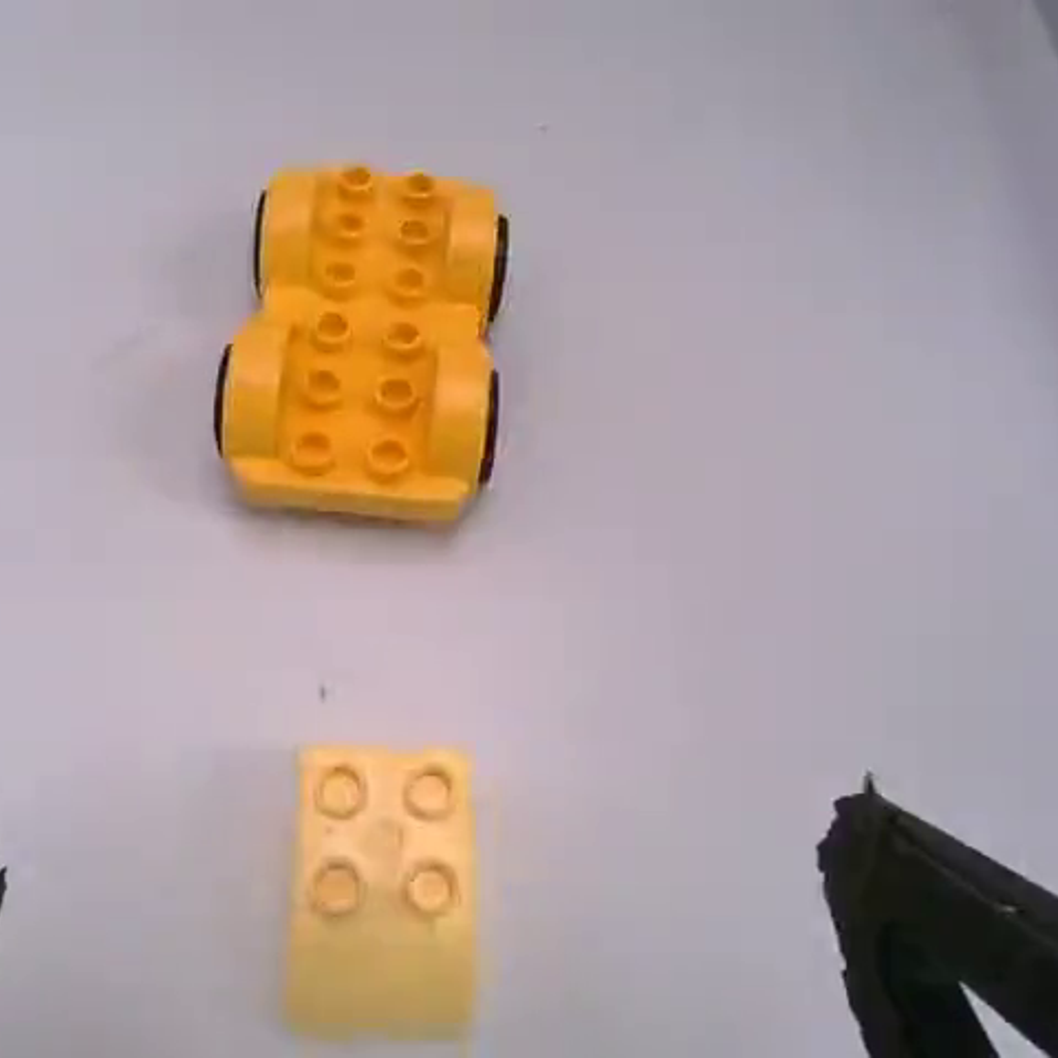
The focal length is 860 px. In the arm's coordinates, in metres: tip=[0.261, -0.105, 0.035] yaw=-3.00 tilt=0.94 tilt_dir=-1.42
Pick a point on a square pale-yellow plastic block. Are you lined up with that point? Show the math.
Square pale-yellow plastic block: at (380, 964)
Going straight down, the gripper lands at: (417, 895)
Gap right in the picture ≈ -0.006 m
Gap up in the picture ≈ -0.010 m
Picture right, in the arm's axes = (cos(yaw), sin(yaw)) = (cos(-3.00), sin(-3.00)) = (-0.990, -0.141)
Picture up, in the arm's axes = (-sin(yaw), cos(yaw)) = (0.141, -0.990)
Move = gap right × picture right + gap up × picture up = -0.006 × (-0.990, -0.141) + (-0.010) × (0.141, -0.990) = (0.005, 0.011) m
Goal = tip + move = (0.261, -0.105) + (0.005, 0.011) = (0.266, -0.094) m
Distance to move = √(0.005² + 0.011²) = 0.012 m
Lined up (within 0.02 m)? 0.012 < 0.02, so yes
